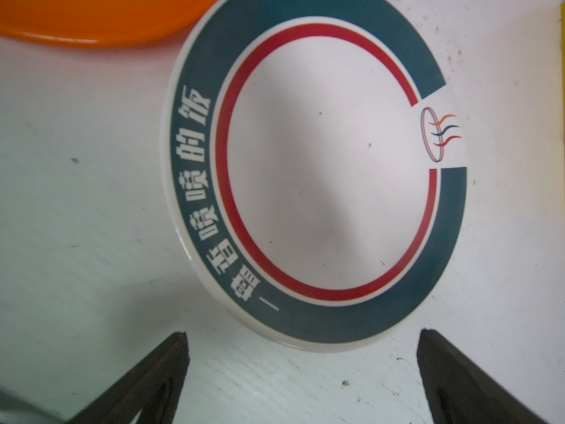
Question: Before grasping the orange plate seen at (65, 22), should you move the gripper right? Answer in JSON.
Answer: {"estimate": false}

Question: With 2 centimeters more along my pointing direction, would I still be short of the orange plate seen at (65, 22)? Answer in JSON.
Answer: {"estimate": true}

